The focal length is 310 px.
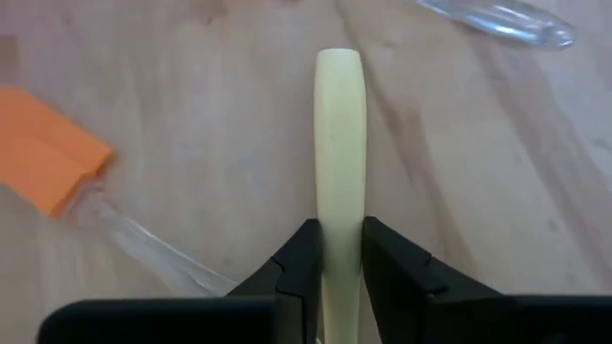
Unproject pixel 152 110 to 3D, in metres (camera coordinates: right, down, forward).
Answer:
(-0.065, -0.027, 0.128)

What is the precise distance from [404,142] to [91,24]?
5.90 inches

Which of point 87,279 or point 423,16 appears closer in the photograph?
point 87,279

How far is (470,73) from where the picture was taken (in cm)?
12.5

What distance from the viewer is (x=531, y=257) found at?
10.7 cm

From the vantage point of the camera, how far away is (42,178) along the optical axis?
0.387ft

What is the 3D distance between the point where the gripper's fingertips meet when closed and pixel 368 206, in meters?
0.014

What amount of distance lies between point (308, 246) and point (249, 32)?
0.338 ft

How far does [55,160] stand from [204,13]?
88 millimetres

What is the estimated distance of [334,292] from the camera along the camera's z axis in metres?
0.101

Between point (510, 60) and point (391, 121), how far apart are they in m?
0.057

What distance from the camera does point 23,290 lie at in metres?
0.110

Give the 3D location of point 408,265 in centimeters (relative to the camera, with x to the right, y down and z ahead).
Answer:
(2.3, 2.0, 7.0)

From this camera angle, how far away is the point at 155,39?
138 mm

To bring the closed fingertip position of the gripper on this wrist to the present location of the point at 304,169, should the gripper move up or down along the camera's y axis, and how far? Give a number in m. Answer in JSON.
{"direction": "up", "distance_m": 0.021}

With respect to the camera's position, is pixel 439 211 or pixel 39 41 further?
pixel 39 41

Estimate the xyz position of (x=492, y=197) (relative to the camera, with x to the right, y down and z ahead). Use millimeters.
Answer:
(67, 8, 112)

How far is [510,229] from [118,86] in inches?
6.52

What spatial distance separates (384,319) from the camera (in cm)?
8.0

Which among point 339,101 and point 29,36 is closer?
point 339,101

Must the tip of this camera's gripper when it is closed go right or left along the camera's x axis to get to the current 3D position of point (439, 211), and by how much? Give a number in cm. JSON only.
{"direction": "right", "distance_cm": 3.7}

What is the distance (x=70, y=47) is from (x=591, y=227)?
8.78 inches

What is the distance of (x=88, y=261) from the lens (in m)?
0.112

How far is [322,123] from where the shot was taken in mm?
111

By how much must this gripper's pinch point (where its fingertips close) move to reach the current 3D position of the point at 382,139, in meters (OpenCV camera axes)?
(0.018, -0.033, 0.010)
